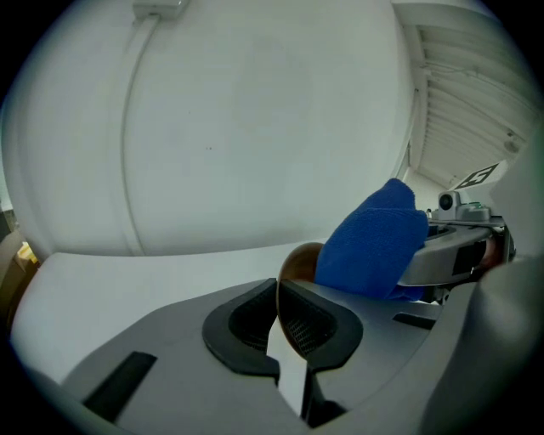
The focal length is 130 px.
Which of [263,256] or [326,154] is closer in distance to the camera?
[263,256]

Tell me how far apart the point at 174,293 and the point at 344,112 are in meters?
0.675

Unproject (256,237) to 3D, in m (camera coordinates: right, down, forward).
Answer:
(-0.063, 0.069, 0.416)

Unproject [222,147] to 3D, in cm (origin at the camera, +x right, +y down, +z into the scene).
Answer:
(-10.7, -14.0, 22.9)

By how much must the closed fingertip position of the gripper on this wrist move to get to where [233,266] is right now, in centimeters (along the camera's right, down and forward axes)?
(-10.4, 6.0, 16.4)

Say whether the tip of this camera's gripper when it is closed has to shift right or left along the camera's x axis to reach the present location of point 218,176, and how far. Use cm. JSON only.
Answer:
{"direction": "left", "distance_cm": 13.1}

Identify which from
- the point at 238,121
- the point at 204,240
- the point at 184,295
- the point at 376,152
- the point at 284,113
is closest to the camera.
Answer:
the point at 184,295

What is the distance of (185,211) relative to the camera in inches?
9.84

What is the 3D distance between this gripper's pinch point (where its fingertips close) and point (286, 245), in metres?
0.284

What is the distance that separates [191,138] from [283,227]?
1.254 feet

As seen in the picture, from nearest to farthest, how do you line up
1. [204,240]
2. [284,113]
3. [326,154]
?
[284,113]
[204,240]
[326,154]

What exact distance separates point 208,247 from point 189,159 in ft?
0.762

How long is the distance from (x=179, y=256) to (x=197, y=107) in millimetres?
307

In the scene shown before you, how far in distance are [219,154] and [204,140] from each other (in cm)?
4.0

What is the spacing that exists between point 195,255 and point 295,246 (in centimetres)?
28.0

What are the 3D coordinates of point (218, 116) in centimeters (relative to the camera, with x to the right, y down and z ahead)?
(-10.8, -18.7, 19.3)

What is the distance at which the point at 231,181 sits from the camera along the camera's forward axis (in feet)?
0.913

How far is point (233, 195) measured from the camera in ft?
0.984

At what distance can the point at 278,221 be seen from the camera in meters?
0.440

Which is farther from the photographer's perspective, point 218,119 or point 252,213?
point 252,213

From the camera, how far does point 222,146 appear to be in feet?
0.749

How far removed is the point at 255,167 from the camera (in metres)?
0.294

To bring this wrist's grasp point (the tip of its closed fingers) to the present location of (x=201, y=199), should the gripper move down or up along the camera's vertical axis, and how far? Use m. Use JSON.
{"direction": "up", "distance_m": 0.092}

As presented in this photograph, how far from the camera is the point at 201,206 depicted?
26.8cm

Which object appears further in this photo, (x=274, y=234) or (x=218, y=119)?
(x=274, y=234)

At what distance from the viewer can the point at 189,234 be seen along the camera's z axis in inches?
11.01

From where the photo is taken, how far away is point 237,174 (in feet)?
0.913
